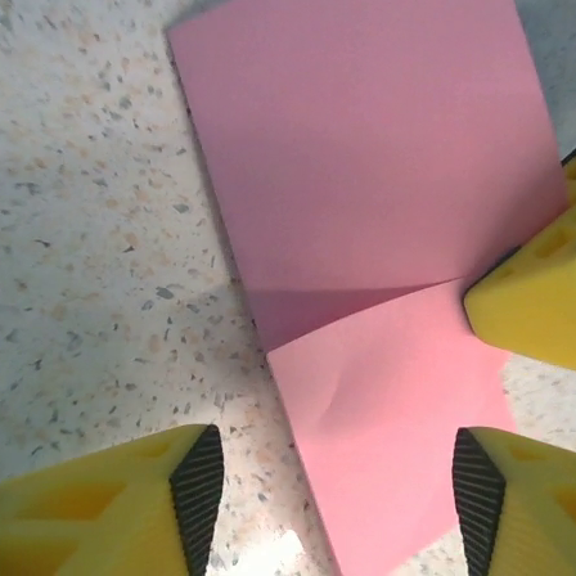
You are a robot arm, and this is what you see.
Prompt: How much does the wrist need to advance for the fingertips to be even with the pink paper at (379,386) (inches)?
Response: 1.8in

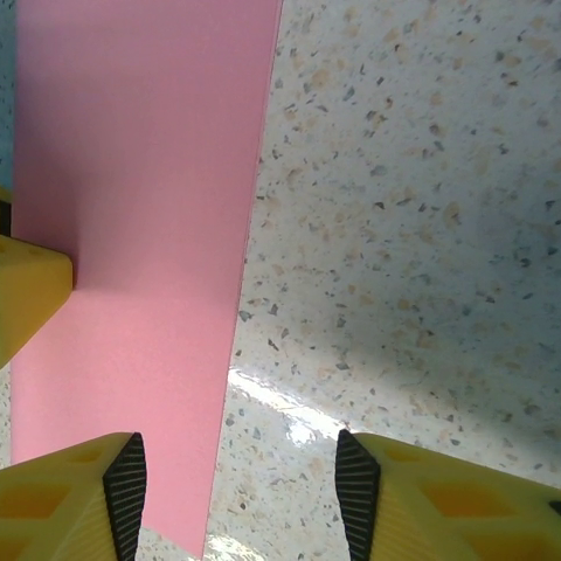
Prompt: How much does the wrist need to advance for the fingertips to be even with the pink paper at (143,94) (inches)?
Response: 3.5in

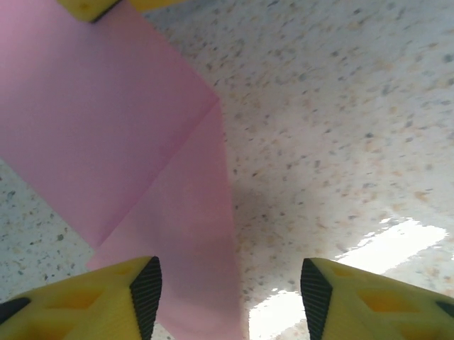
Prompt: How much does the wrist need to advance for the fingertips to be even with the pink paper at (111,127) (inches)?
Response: 2.6in

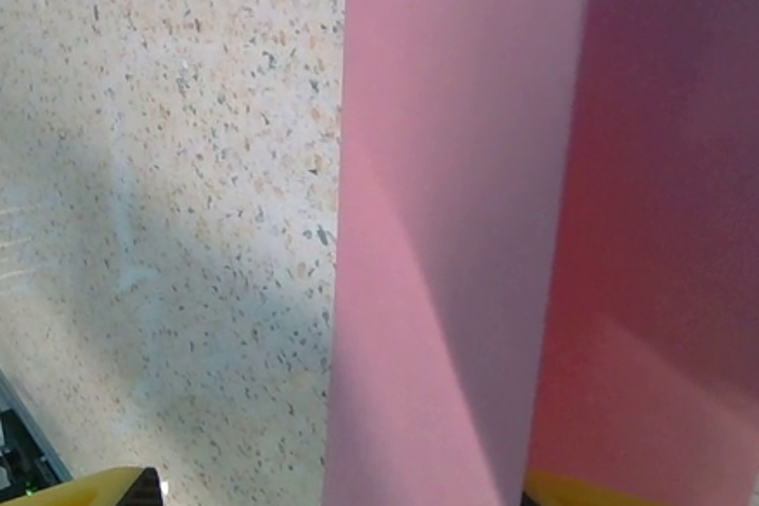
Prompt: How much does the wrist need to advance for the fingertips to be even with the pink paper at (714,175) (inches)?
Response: 0.8in

